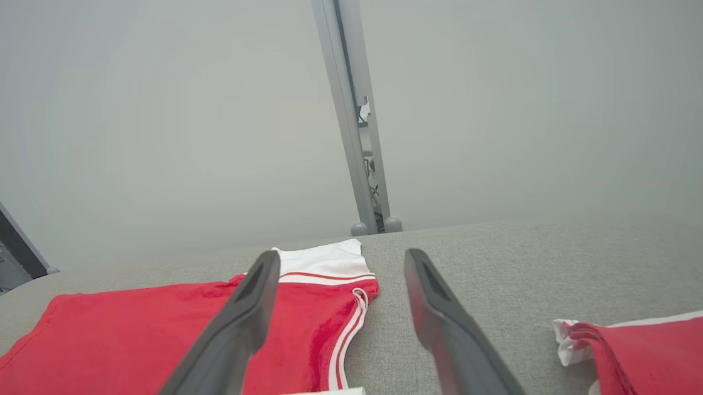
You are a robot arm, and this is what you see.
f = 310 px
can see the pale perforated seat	no
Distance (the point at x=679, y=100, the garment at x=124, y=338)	35 inches
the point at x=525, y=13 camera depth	21 inches
